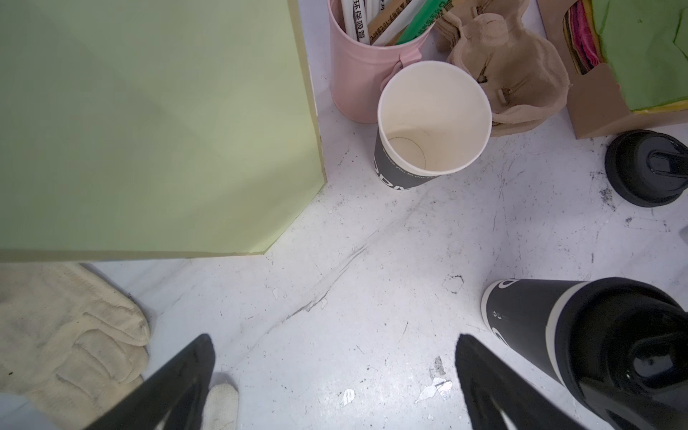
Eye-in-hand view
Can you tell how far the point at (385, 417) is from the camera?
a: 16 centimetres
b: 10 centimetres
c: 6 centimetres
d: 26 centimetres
d
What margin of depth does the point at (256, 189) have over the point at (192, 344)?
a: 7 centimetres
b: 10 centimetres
a
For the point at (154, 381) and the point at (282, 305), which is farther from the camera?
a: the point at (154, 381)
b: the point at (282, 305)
b
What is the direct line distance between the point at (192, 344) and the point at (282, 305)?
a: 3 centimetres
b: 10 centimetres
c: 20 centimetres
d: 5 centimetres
c
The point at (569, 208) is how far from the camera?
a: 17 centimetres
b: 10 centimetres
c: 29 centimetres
c
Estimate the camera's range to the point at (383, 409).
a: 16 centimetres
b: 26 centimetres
b
